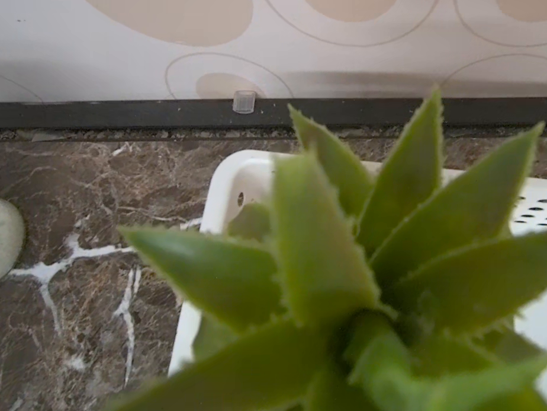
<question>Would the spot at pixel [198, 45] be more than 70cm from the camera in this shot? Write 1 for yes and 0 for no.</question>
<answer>0</answer>
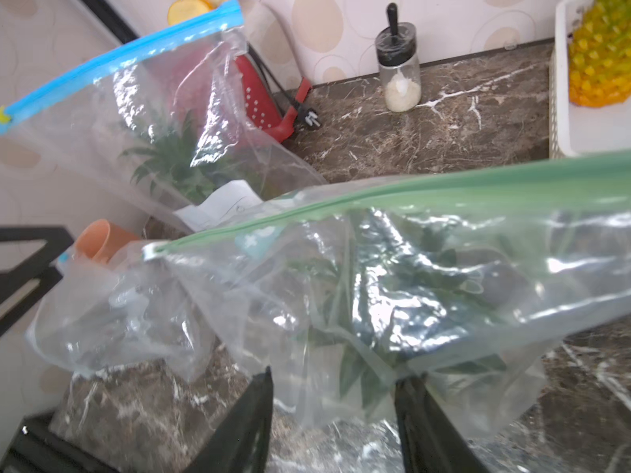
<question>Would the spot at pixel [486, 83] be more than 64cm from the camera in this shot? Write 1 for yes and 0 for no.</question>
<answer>0</answer>
